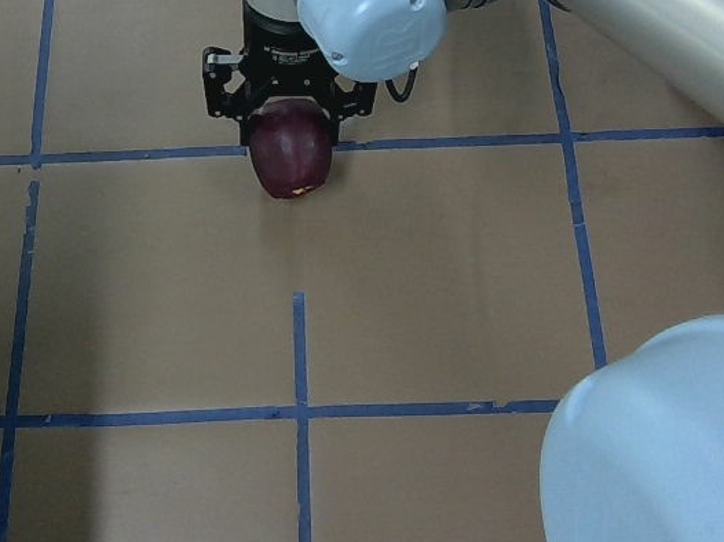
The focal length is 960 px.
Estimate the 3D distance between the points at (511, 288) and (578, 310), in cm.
5.7
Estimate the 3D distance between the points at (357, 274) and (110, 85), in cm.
30.0
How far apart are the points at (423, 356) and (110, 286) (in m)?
0.28
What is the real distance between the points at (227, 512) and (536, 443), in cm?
25.1
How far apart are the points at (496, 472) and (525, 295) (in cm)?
14.9
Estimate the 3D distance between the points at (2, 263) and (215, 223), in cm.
19.4
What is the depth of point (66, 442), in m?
0.79
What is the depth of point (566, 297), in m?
0.81
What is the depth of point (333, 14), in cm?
53.7
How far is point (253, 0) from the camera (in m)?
0.69
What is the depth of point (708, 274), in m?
0.81
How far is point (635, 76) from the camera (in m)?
0.90
